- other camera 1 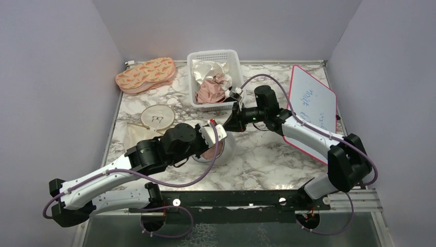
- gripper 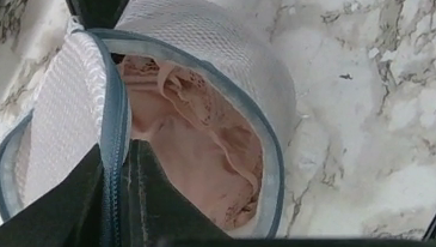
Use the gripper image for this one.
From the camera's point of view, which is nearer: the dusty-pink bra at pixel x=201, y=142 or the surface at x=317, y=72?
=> the dusty-pink bra at pixel x=201, y=142
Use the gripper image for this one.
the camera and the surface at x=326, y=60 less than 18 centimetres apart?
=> no
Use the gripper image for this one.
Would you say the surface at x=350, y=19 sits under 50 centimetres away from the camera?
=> yes
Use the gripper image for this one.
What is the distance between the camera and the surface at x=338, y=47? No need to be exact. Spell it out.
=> forty centimetres
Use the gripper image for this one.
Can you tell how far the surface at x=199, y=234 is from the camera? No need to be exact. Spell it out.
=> eight centimetres
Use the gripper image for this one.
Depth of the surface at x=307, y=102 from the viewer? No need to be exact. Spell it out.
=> forty centimetres
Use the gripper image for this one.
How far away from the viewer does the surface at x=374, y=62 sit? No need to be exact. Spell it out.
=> thirty-nine centimetres
